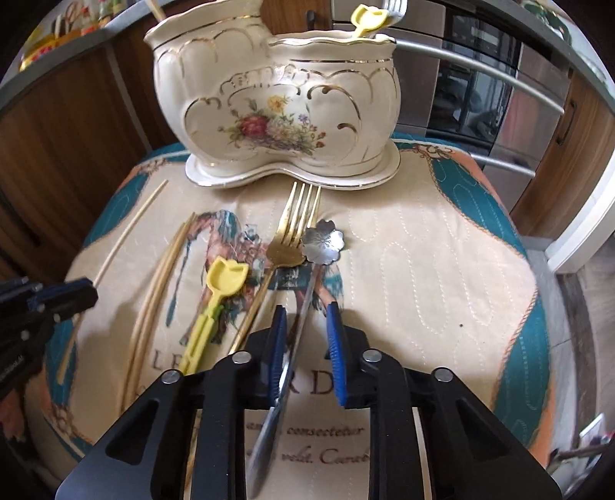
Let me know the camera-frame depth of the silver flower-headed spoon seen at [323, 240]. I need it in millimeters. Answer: It's roughly 150 millimeters from the lens.
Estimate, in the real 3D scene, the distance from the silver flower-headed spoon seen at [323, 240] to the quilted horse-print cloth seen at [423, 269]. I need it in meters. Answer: About 0.067 meters.
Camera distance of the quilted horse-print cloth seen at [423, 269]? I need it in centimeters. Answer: About 13.6 centimeters from the camera.
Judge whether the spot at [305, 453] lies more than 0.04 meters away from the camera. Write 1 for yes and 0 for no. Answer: 1
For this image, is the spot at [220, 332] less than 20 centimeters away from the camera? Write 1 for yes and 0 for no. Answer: 1
